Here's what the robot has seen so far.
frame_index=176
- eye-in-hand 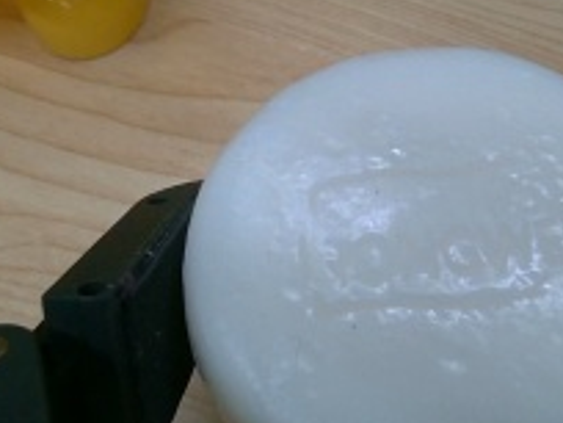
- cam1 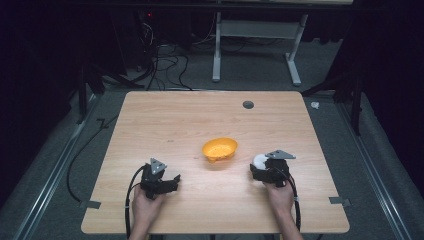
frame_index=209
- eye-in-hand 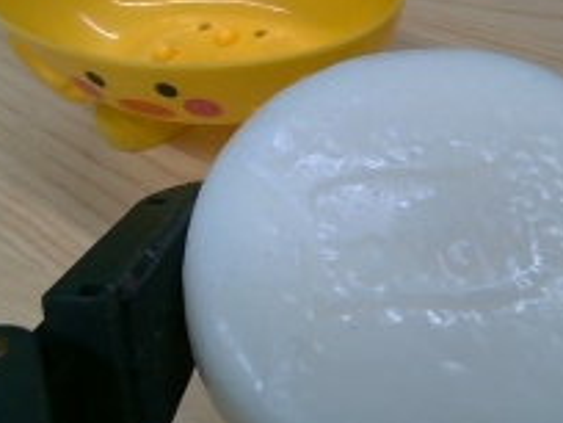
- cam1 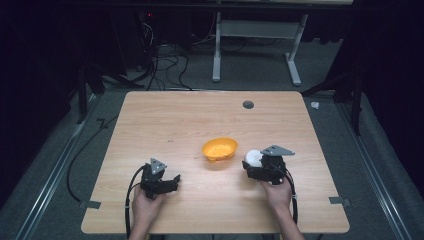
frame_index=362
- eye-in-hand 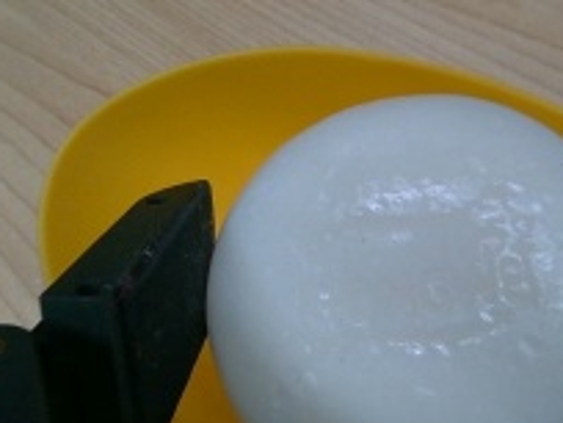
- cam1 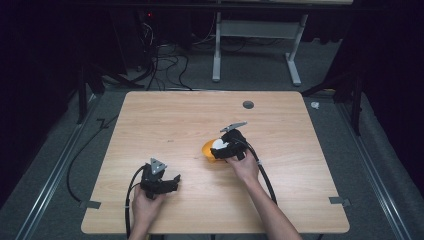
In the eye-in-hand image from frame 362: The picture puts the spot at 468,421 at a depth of 6.2 cm.
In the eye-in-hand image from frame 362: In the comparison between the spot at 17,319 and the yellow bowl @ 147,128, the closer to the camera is the yellow bowl @ 147,128.
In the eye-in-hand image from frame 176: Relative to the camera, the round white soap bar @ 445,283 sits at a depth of 6.6 cm.
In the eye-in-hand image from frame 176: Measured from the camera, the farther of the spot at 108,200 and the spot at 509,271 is the spot at 108,200.
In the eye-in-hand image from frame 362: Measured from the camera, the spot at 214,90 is 11.7 cm away.
